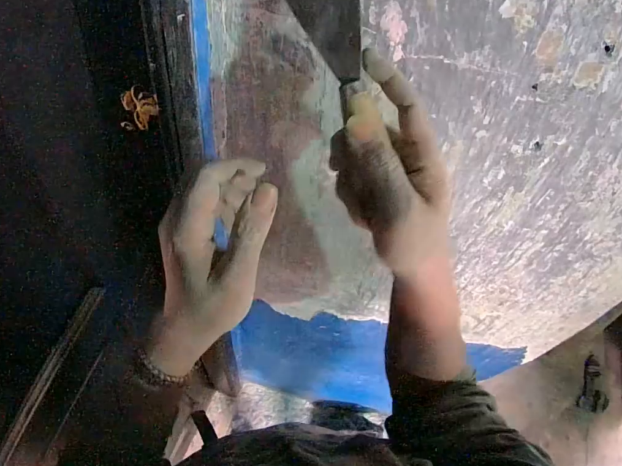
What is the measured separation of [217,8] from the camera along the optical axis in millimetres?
246

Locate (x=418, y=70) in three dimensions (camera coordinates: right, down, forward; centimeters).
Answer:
(8.3, -11.8, 25.6)

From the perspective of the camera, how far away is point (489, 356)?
62.7cm

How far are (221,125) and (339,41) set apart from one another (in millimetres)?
175

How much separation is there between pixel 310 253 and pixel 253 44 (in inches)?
11.14

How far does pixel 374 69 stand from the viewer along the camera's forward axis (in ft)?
0.689

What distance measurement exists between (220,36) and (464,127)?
0.703 feet

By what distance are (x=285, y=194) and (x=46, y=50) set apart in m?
0.279

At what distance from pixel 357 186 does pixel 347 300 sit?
1.226ft

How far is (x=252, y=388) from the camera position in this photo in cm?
127.1

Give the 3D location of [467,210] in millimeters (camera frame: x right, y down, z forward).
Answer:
(158, -19, 360)

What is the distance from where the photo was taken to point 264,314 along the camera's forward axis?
2.295ft

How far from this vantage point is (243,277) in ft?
0.732

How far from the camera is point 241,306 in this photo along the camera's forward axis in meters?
0.234

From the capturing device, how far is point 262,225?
8.74 inches

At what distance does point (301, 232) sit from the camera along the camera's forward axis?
45.6 cm

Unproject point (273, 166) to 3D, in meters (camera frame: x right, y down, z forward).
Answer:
(-0.038, -0.067, 0.375)
